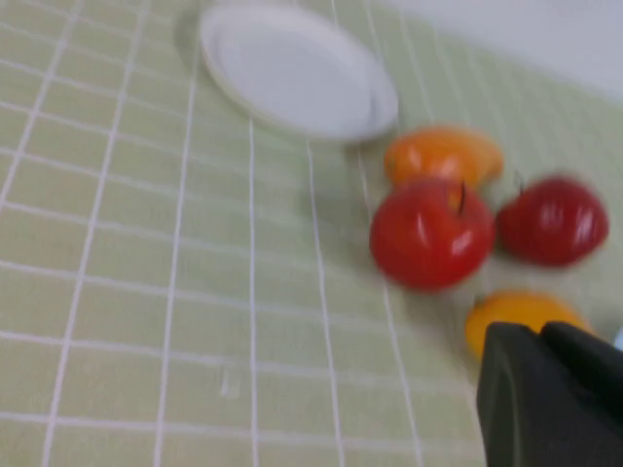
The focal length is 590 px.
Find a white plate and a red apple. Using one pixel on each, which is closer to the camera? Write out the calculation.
White plate: at (302, 75), depth: about 52.6 cm
Red apple: at (433, 229), depth: about 35.9 cm
Compare the depths: 35.9 < 52.6
Closer to the camera: red apple
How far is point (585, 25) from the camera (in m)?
0.72
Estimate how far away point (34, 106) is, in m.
0.38
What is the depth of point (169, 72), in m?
0.46
